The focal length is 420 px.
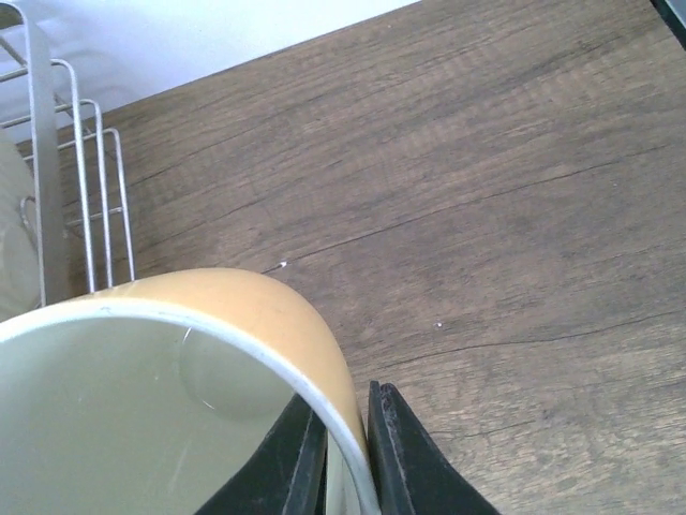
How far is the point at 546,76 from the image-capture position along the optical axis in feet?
0.945

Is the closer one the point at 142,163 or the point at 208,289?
the point at 208,289

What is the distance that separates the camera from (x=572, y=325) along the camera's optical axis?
24.0 centimetres

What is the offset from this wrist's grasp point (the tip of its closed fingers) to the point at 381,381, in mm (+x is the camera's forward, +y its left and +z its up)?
(150, -22, -38)

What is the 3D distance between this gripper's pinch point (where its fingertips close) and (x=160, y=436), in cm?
7.3

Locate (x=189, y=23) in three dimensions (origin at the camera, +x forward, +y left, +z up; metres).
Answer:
(0.281, 0.103, 0.159)

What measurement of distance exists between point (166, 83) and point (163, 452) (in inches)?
11.19

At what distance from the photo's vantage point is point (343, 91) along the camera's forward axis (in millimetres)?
305

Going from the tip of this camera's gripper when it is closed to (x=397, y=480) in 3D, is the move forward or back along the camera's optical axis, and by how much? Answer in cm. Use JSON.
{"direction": "back", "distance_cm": 3.9}

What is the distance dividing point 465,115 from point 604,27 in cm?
12.0

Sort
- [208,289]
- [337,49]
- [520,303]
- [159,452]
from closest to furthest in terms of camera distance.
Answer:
[208,289], [159,452], [520,303], [337,49]

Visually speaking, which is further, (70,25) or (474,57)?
(474,57)

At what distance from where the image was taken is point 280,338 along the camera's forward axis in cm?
7.6

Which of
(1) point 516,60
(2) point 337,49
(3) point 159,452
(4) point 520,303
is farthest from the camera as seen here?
(2) point 337,49

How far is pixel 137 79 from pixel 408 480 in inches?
13.56

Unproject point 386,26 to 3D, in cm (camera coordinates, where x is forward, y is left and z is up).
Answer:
(31.7, -3.5, 17.6)

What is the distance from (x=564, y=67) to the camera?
28.8cm

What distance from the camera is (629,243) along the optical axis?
24.9 centimetres

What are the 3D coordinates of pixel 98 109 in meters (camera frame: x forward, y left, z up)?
(0.267, 0.156, 0.095)

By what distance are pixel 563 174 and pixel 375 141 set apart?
0.124 meters

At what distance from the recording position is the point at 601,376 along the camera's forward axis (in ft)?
0.759

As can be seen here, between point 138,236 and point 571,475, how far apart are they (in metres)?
0.304

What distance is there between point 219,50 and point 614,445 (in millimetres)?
358

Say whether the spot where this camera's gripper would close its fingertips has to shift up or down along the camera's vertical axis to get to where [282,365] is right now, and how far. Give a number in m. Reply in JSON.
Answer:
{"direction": "up", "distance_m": 0.017}

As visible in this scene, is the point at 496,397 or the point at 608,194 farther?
the point at 608,194

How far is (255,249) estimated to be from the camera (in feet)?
0.914

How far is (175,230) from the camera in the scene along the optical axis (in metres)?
0.290
